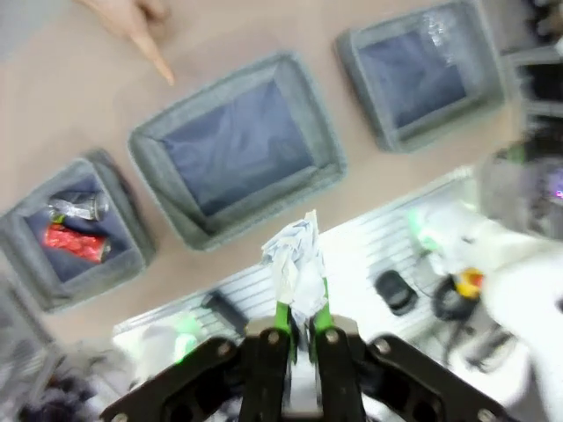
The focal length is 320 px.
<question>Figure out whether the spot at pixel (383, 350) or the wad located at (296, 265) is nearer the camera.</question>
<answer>The spot at pixel (383, 350).</answer>
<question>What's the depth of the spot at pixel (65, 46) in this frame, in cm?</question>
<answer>41.4 cm.</answer>
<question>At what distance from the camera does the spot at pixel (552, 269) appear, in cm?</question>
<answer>40.2 cm.</answer>
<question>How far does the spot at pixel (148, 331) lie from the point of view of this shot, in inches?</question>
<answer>29.7 in.</answer>
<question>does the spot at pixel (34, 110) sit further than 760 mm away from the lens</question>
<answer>No.</answer>
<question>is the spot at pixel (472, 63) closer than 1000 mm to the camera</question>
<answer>Yes.</answer>
